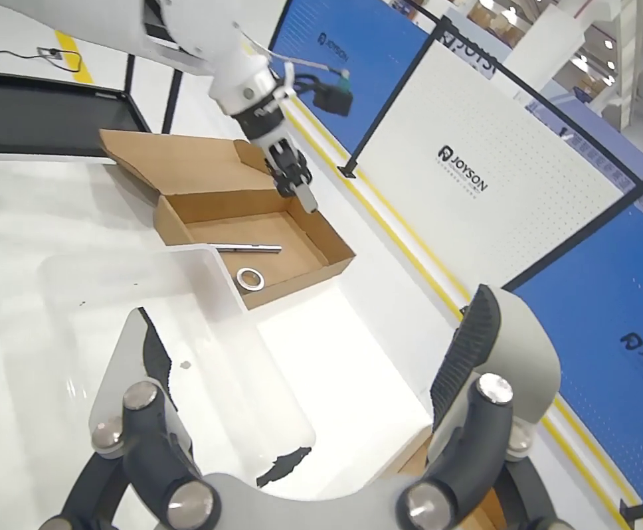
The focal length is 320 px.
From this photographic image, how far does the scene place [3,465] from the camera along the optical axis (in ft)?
0.88

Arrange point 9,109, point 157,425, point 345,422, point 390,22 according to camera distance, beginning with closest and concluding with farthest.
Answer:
point 157,425, point 345,422, point 9,109, point 390,22

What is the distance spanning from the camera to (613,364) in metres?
1.39

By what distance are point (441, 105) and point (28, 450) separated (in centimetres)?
193.3

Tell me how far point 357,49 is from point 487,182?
1.10m

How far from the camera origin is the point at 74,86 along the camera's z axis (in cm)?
92.2

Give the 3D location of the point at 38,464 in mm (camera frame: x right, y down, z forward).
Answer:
(-264, 186, 282)

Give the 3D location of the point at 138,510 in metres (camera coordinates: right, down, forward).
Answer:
(-0.178, 0.238, 0.299)

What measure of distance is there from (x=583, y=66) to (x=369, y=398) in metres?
6.18

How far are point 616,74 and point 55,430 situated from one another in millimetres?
6551

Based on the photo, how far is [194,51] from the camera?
0.33 m

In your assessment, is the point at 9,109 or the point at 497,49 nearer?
the point at 9,109

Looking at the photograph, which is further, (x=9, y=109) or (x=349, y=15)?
(x=349, y=15)

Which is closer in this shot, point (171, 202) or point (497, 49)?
point (171, 202)

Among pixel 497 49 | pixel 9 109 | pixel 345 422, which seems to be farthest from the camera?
pixel 497 49

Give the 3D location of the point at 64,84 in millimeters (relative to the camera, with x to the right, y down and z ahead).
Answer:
(-752, -525, 902)

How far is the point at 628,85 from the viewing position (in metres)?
4.11

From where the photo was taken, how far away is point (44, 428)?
0.30m

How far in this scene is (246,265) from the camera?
57.6 centimetres

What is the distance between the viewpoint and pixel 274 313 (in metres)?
0.54

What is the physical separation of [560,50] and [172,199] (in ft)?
16.12

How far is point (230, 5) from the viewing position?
1.015ft

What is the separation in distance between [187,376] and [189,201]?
0.29m
